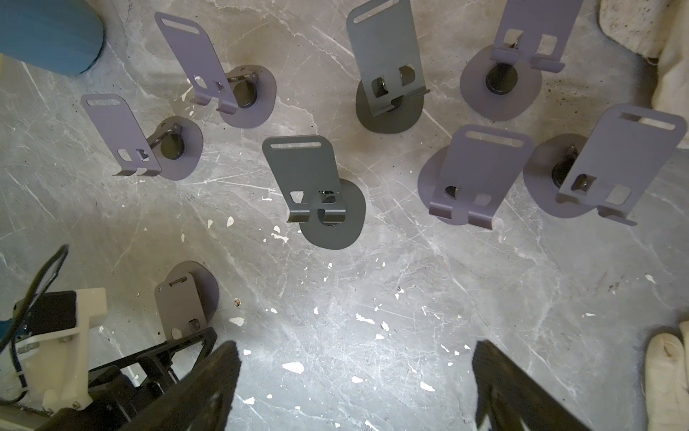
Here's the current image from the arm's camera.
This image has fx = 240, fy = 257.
depth at the point at (548, 176)	27.0 centimeters
3D dist the point at (567, 241) to the point at (637, 257)	6.7 centimeters
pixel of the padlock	can't see any padlock
